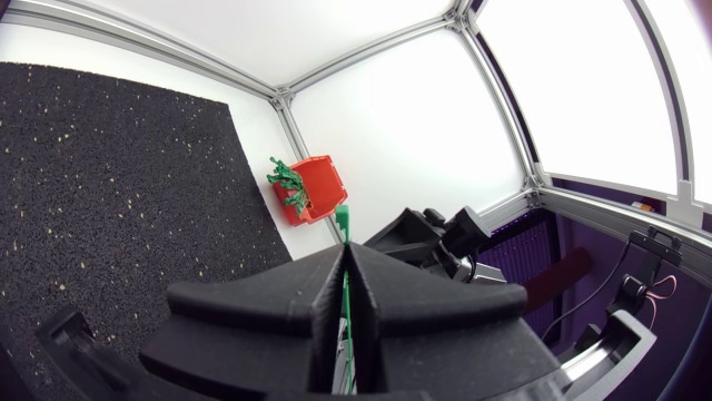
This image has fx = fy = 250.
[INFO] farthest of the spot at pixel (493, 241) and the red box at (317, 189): The spot at pixel (493, 241).
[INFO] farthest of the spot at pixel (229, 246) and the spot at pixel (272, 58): The spot at pixel (272, 58).
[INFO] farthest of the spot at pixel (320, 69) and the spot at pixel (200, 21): The spot at pixel (320, 69).
